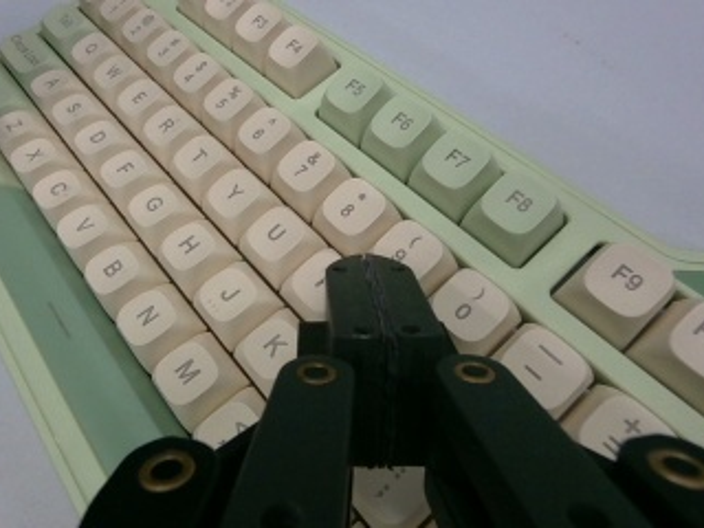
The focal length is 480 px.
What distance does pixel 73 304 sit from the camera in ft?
0.400

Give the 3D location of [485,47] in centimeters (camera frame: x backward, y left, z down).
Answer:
(-19.2, -5.2, -8.6)

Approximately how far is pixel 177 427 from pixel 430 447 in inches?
2.46

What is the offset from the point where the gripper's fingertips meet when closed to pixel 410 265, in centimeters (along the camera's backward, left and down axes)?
(-0.3, -1.2, -0.8)

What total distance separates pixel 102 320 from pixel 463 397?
0.099 m

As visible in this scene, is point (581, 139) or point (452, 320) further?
point (581, 139)

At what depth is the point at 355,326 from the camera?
0.255 feet

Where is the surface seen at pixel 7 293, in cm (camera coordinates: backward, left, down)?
(-12.6, 9.6, 0.8)

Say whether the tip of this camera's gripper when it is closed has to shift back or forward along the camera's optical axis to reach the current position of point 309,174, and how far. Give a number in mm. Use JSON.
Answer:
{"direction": "forward", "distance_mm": 19}

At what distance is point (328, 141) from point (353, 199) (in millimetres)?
26

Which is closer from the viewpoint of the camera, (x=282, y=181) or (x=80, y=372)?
(x=80, y=372)

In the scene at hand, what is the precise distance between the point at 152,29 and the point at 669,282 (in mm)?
179

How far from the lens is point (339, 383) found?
69mm

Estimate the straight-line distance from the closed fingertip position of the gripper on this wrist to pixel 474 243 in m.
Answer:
0.034

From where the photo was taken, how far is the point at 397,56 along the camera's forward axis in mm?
194

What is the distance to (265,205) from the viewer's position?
132 mm

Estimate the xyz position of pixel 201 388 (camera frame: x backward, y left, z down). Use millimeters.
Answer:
(-108, 35, 29)

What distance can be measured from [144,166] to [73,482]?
0.089 metres

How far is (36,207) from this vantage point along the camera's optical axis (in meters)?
0.145

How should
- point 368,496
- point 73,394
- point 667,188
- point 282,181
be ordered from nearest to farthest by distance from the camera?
point 368,496
point 73,394
point 282,181
point 667,188

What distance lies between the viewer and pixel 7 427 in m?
0.130

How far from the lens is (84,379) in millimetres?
108

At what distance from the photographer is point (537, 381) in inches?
3.95

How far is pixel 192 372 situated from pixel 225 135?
7.6 centimetres

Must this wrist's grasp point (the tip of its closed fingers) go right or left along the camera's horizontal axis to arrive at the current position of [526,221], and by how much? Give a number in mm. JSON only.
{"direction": "right", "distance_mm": 40}

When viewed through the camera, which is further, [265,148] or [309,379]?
[265,148]

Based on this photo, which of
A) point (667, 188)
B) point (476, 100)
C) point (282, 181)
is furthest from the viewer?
point (476, 100)
